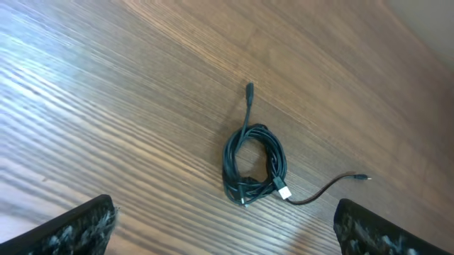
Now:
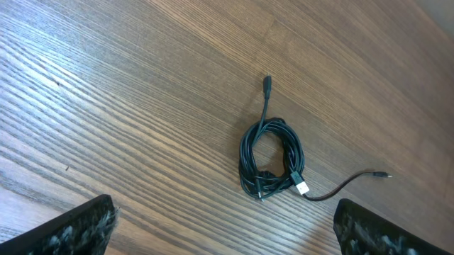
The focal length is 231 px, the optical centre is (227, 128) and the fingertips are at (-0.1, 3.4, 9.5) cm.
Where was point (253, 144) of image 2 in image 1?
[235, 150]
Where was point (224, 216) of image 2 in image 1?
[208, 223]
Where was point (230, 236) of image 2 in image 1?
[214, 242]
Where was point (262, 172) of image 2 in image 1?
[245, 178]
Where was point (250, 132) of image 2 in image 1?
[233, 139]
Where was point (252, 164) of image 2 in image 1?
[235, 171]
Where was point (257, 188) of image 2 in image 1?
[240, 194]
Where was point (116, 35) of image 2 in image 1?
[97, 44]
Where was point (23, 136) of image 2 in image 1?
out of view
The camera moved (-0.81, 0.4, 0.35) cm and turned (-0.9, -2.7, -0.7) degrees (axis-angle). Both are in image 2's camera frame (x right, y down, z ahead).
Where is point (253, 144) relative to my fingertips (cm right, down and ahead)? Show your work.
Match in image 1: (235, 150)
Lens distortion: small
Without the rotation = (235, 150) rotated by (0.9, 2.7, 0.7) degrees = (246, 147)
Disparity in x = 246 - 253 = -7 px, too small to triangulate
Estimated depth ≈ 29.3 cm
Right of the camera = (x - centre x) * depth / focal length = (253 - 227) * 29.3 / 231 = 3.3 cm
Down from the camera = (y - centre y) * depth / focal length = (144 - 128) * 29.3 / 231 = 2.0 cm
Offset = (right, down, depth) - fingertips = (3.3, 2.0, 29.3) - (-0.1, 3.4, 9.5) = (3.4, -1.4, 19.8) cm
If I closed now, would that point be between the fingertips? no
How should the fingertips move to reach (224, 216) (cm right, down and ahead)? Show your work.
Match in image 1: (208, 223)
Lens distortion: small
Without the rotation = (208, 223) rotated by (0.9, 2.7, 0.7) degrees = (218, 218)
Disparity in x = 218 - 224 = -6 px, too small to triangulate
Estimated depth ≈ 28.0 cm
Right of the camera = (x - centre x) * depth / focal length = (224 - 227) * 28.0 / 231 = -0.4 cm
Down from the camera = (y - centre y) * depth / focal length = (216 - 128) * 28.0 / 231 = 10.7 cm
Offset = (right, down, depth) - fingertips = (-0.4, 10.7, 28.0) - (-0.1, 3.4, 9.5) = (-0.3, 7.3, 18.5) cm
If I closed now, would that point be between the fingertips? no
